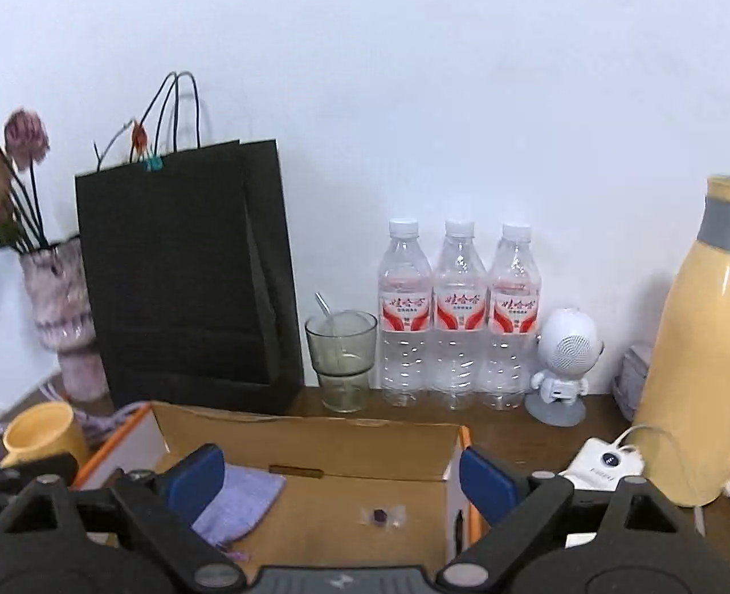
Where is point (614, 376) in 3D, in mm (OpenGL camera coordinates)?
(347, -99, -506)

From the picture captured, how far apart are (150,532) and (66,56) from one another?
28.26 inches

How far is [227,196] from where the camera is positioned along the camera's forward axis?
39.2 centimetres

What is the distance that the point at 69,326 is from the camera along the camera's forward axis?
0.475 metres

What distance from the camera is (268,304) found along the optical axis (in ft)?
1.454

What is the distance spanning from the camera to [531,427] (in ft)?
1.500

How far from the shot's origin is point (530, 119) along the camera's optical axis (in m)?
0.426

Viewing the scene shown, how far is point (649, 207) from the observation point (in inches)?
16.93

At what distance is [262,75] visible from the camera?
0.451m

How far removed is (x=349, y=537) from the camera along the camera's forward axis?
12.35 inches

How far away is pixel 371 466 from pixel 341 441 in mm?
39

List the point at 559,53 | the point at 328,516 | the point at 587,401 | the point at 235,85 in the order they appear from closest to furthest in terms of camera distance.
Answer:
the point at 328,516 < the point at 559,53 < the point at 235,85 < the point at 587,401

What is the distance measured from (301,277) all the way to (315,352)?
104 mm

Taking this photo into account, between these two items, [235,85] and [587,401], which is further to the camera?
[587,401]

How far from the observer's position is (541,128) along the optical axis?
0.427 m

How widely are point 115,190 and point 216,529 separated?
0.378 m

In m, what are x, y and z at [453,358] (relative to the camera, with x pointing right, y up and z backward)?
(0.103, -0.069, -0.482)

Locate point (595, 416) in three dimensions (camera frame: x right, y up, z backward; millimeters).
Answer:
(294, -141, -465)

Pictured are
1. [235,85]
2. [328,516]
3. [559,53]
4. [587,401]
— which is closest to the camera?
[328,516]

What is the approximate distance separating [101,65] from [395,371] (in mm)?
600

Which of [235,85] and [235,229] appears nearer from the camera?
[235,229]

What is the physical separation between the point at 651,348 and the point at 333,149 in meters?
0.471
